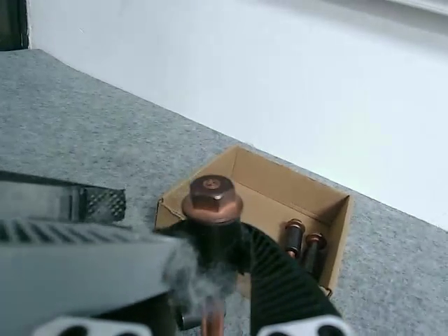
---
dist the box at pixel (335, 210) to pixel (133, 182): 23.1 cm
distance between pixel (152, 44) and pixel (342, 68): 30.7 cm
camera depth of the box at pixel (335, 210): 36.0 cm
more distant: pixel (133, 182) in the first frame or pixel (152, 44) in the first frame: pixel (152, 44) in the first frame
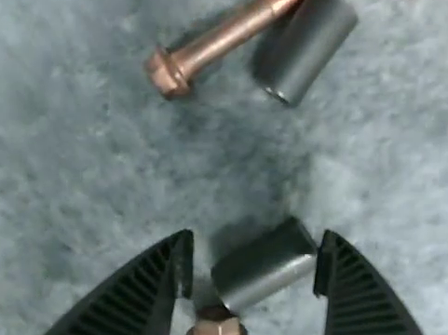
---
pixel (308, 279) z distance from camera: 14.2 cm
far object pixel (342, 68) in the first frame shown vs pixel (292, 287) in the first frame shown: pixel (342, 68) in the first frame shown
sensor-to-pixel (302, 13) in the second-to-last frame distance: 40.8 cm
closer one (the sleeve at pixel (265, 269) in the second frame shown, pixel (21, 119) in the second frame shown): the sleeve at pixel (265, 269) in the second frame shown
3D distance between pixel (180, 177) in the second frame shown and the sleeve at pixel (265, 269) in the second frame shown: 4.4 cm
